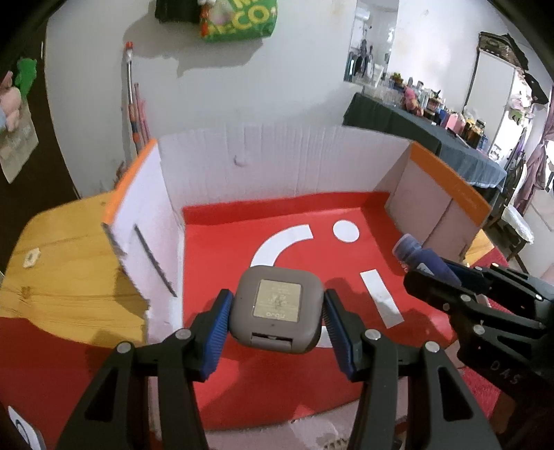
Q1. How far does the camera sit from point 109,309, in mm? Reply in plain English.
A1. Looks like 157 millimetres.

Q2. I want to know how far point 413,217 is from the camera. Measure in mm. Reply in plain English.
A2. Somewhere near 241 millimetres.

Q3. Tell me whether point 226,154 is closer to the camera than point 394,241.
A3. yes

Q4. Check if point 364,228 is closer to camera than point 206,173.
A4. no

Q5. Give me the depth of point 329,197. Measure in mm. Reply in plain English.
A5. Roughly 228 millimetres.

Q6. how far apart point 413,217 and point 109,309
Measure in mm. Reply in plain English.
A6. About 376 millimetres apart.

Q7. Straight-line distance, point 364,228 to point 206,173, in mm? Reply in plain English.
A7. They're about 186 millimetres apart.

